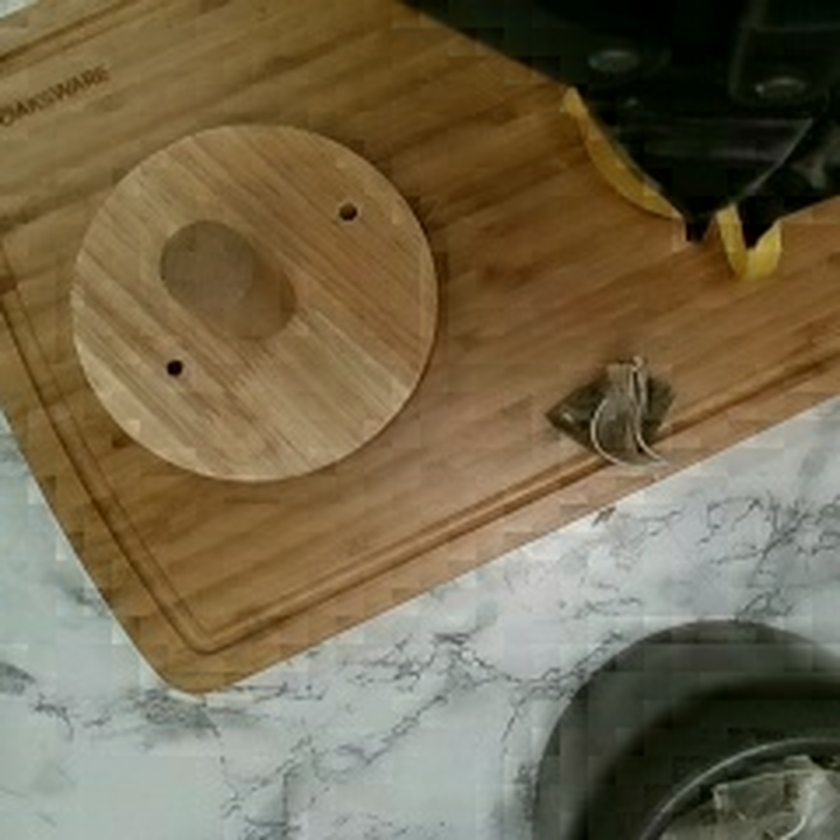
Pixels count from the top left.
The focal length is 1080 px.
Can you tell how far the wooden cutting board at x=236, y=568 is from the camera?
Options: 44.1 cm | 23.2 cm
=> 44.1 cm
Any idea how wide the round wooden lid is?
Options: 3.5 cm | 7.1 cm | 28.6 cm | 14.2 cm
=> 14.2 cm
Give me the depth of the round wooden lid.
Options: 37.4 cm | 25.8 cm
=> 37.4 cm
